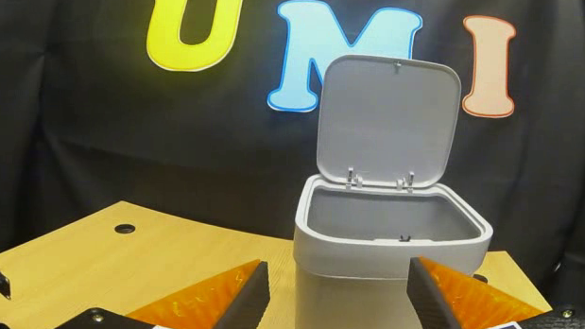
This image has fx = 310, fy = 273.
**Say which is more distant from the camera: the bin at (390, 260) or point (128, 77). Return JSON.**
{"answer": "point (128, 77)"}

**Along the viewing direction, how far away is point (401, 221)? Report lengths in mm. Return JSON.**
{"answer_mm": 433}

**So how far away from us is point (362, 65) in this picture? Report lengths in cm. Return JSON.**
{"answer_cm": 36.1}

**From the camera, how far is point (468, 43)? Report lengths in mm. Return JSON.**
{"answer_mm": 586}

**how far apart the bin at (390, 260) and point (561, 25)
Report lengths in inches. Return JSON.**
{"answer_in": 35.8}

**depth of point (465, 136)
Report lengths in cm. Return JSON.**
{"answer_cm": 64.5}

